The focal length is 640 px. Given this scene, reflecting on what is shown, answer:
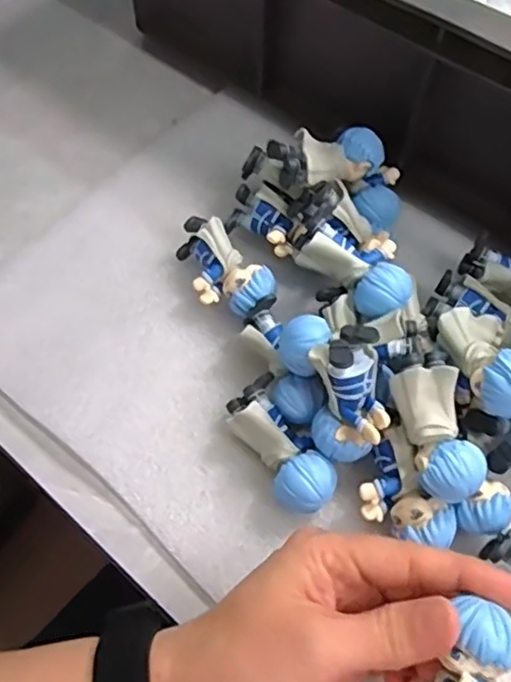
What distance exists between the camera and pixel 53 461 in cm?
31.4

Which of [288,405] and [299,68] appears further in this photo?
[299,68]

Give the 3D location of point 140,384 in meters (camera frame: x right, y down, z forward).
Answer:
(-0.059, 0.022, 0.330)

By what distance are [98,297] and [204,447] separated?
0.103 m

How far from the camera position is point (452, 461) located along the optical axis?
266mm

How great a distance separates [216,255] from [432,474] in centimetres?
15.4

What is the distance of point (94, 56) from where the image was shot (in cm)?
44.1

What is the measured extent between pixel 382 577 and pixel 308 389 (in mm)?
89

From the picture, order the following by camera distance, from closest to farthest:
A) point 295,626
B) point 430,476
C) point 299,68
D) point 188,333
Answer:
1. point 295,626
2. point 430,476
3. point 188,333
4. point 299,68

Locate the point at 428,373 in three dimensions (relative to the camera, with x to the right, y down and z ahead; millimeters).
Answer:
(73, 13, 274)

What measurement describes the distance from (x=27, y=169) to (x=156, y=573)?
0.835 ft

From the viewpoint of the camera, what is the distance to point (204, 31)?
397mm

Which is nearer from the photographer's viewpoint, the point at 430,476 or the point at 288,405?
the point at 430,476

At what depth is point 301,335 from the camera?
0.288 meters

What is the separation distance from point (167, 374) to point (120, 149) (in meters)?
0.164

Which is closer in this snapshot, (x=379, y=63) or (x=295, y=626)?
(x=295, y=626)

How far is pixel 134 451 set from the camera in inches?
12.40

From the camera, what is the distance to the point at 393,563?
0.244 metres

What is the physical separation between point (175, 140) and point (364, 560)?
0.922 ft

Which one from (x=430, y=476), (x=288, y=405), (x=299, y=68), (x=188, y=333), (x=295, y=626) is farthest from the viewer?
(x=299, y=68)

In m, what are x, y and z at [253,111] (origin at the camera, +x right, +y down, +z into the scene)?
(-0.002, -0.153, 0.418)

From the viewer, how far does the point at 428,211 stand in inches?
15.18

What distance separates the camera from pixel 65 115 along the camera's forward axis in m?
0.419
